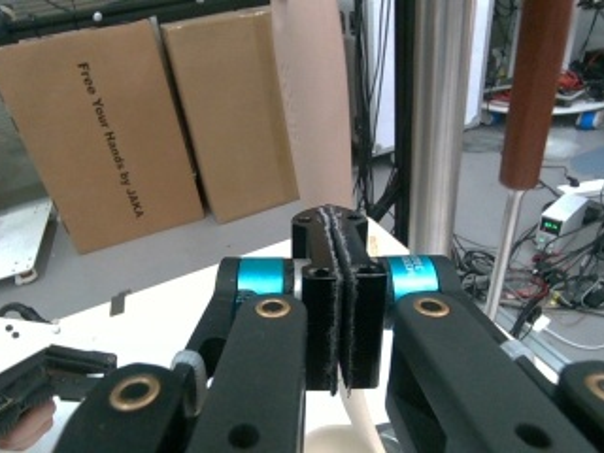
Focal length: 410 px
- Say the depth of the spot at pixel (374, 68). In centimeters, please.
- about 146.1 cm
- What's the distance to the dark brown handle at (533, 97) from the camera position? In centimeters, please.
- about 17.2 cm
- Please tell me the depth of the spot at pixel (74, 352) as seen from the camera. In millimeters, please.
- about 322 mm
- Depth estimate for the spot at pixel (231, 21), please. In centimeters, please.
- about 162.5 cm
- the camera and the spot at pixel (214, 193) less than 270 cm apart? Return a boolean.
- true
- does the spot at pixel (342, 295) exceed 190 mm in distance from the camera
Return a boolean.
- false
